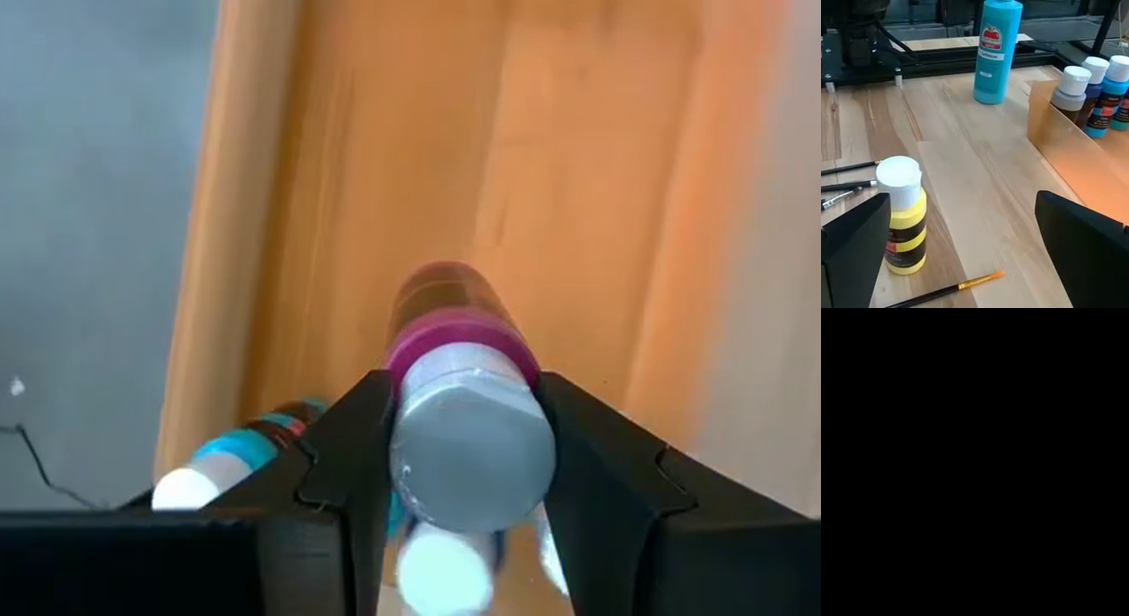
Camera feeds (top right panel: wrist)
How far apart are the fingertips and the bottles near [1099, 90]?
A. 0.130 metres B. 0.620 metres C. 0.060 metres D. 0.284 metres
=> D
